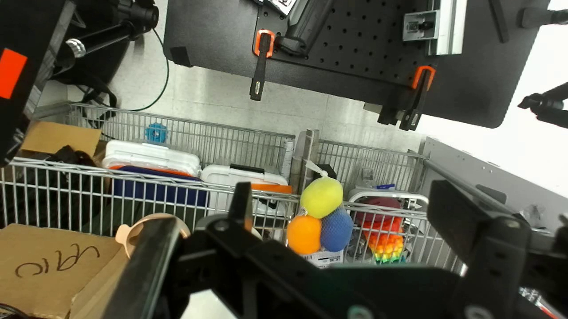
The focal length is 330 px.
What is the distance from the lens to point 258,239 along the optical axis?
0.335ft

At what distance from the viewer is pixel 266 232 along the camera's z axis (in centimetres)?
104.4

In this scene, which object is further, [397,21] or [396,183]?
[396,183]

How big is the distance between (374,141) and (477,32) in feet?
2.67

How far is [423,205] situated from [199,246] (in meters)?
1.14

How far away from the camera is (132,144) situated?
1.04m

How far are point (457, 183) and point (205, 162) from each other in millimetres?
909

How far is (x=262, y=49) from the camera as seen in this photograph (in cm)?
50.8

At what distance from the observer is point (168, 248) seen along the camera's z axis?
0.10 m

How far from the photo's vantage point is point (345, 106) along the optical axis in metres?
1.29

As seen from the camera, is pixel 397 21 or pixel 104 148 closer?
pixel 397 21

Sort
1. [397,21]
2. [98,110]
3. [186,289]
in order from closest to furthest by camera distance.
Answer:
[186,289], [397,21], [98,110]

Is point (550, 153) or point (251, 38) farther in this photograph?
point (550, 153)

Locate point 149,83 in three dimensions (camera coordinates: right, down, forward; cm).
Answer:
(-51.6, -29.4, 125.9)

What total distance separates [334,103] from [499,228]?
1.21m

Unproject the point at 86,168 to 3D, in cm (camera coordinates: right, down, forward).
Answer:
(-37.8, 1.7, 62.5)

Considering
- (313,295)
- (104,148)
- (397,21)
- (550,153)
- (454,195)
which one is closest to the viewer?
(313,295)

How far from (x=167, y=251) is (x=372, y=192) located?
1067 millimetres

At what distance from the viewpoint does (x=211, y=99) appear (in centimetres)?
128.2

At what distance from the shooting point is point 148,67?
48.93 inches

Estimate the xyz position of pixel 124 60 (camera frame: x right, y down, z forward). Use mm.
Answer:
(-601, -374, 1233)

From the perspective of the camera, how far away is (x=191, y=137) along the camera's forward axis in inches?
50.46

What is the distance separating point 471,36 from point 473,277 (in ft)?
1.86
